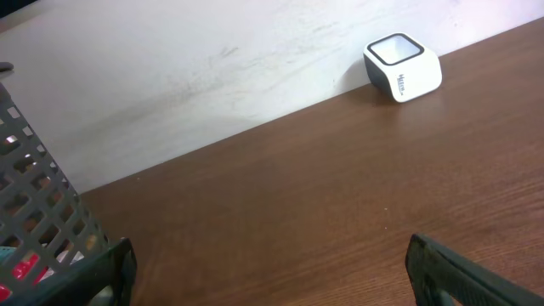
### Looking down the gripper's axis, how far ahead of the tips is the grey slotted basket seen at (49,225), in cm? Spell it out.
sixteen centimetres

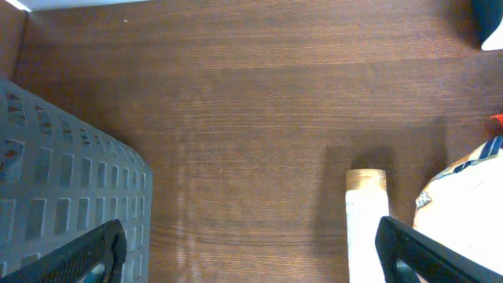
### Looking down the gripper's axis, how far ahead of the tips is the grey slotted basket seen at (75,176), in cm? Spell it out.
eleven centimetres

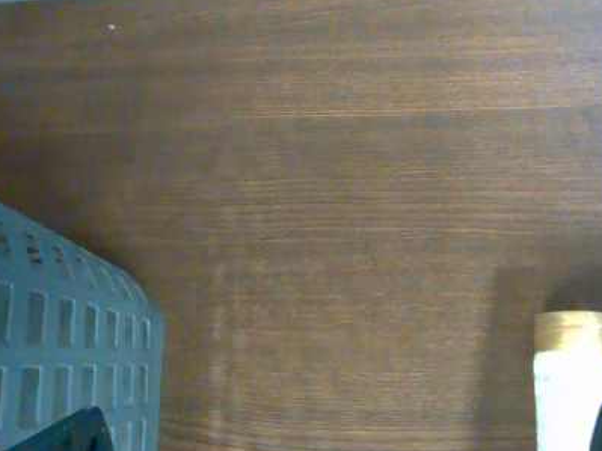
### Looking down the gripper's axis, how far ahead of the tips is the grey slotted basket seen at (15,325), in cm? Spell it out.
eleven centimetres

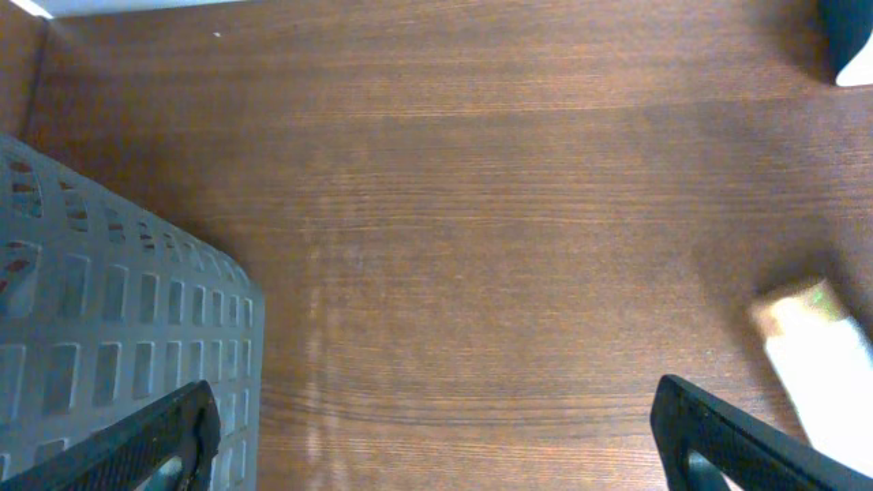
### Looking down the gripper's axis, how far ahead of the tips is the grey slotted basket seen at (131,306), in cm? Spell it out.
eleven centimetres

